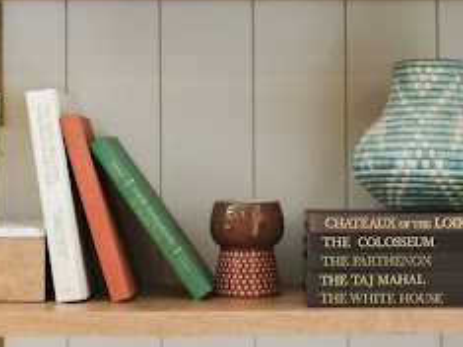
The longest side of the white book at [58, 194] is approximately 23 cm.
Between the orange book at [97, 209] and the white book at [58, 194], the distance is 5 cm.
